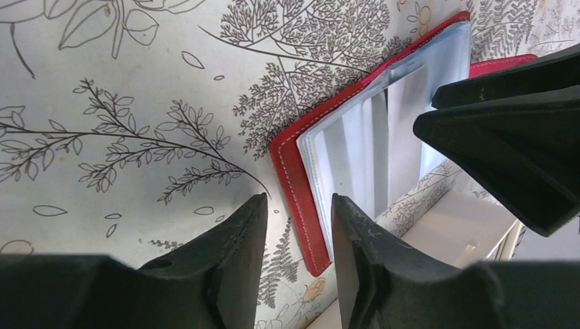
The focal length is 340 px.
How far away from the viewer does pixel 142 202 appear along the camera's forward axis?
0.120 meters

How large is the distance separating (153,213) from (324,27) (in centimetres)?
10.0

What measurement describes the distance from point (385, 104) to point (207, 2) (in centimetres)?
10.1

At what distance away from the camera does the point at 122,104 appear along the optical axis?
0.103 metres

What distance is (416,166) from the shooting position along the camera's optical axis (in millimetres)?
223

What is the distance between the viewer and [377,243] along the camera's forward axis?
0.088 meters

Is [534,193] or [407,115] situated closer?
[534,193]

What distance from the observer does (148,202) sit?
0.399ft

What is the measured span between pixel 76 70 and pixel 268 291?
0.142 metres

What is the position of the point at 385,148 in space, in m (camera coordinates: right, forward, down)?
(0.054, 0.188, -0.009)

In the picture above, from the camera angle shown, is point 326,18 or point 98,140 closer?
point 98,140

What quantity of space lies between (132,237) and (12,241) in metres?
0.033

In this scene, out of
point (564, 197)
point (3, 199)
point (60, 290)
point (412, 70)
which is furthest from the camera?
point (412, 70)

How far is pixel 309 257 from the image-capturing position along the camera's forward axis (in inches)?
7.50

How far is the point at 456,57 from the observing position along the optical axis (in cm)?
20.3

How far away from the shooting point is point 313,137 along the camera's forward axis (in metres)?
0.149

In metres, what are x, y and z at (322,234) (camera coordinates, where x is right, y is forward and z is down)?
(0.018, 0.185, 0.038)

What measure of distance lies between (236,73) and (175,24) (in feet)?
0.087

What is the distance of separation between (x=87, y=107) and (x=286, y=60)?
0.072 metres

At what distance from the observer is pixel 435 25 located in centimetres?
19.0

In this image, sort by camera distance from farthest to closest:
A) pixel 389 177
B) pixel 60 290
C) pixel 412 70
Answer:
pixel 389 177, pixel 412 70, pixel 60 290

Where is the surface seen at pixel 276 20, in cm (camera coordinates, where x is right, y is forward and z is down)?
(-0.5, 12.5, -5.4)

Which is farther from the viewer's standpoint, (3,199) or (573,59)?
(573,59)
